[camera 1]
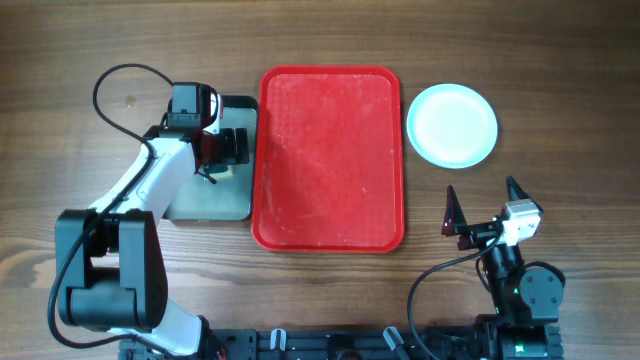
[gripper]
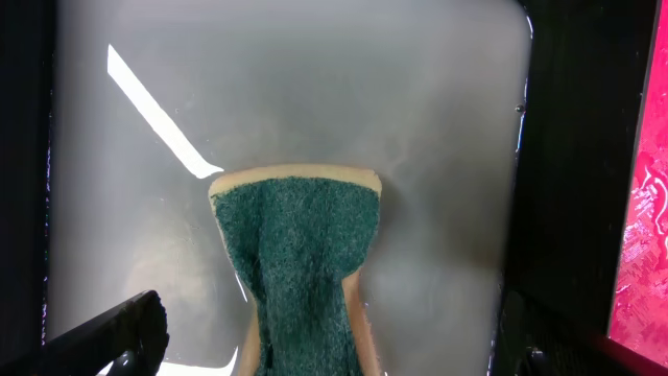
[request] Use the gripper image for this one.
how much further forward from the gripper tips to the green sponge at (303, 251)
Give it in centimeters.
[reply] 1.6 centimetres
